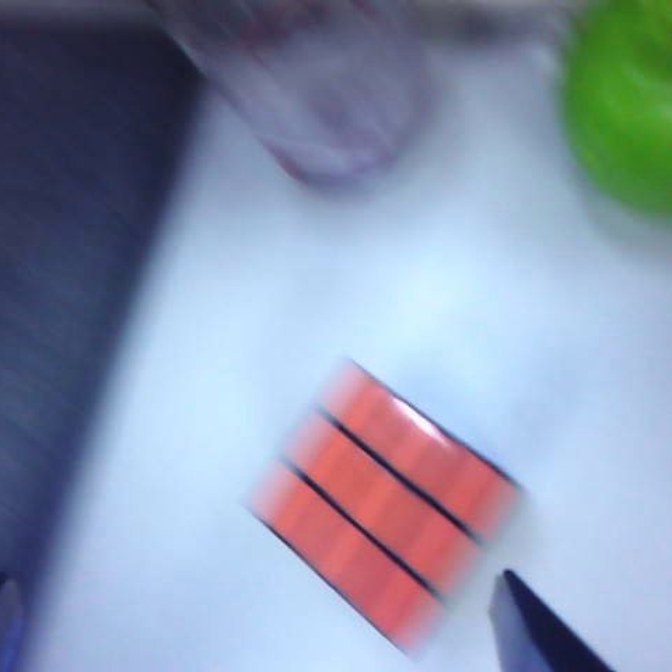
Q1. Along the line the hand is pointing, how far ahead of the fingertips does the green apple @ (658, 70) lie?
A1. About 13.7 centimeters.

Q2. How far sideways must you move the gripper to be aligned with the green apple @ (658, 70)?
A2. Right: 10.5 centimeters.

